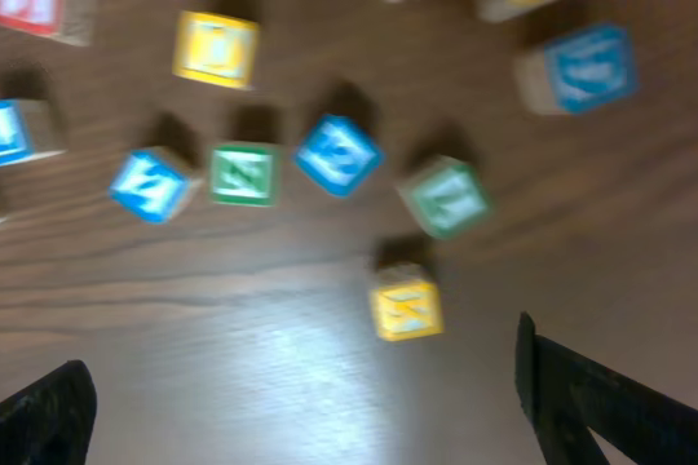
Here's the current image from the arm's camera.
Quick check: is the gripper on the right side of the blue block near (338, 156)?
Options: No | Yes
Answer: No
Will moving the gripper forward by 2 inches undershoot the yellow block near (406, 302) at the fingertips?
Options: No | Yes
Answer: Yes
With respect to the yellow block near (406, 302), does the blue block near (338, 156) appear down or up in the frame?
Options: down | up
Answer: up
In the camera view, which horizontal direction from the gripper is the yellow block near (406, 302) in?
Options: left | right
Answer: right
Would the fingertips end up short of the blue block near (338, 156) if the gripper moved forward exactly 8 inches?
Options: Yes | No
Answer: No
